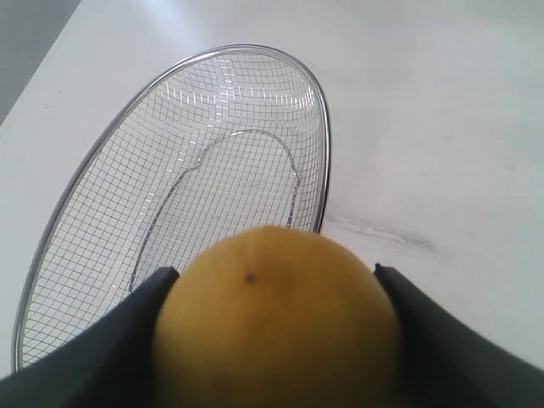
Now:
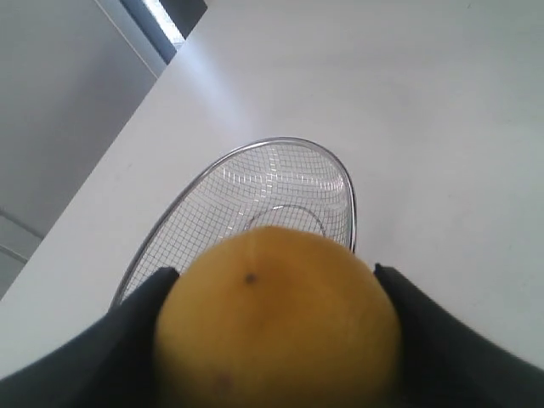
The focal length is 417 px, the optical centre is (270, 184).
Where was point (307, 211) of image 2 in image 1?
[271, 136]
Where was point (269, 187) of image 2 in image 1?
[226, 109]
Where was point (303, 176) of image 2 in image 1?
[266, 93]
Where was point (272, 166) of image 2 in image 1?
[227, 82]
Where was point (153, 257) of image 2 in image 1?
[86, 197]
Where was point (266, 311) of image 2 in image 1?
moved
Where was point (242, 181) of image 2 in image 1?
[192, 103]
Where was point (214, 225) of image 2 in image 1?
[161, 157]
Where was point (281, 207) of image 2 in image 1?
[241, 133]
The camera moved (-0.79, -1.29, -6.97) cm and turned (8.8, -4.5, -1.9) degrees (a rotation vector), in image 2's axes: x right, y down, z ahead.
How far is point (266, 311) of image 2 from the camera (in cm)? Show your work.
In image 1: it moved, so can't triangulate
Depth ≈ 7.7 cm
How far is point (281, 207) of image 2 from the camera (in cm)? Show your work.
In image 1: (241, 133)
Lens distortion: small
With the camera's turn undone = (241, 133) rotated by (-8.8, 4.5, 1.9) degrees = (275, 197)
Shift in y = 197 - 207 = -10 px
Pixels from centre = 197 - 184 = 13 px
Depth = (focal length · move down - pixels from centre · move ahead) / shift = (417 · (-1.29) - 13 · (-6.97)) / (-10) = (-537.93 - (-90.61)) / (-10) = -447.32 / (-10) = 44.7 cm
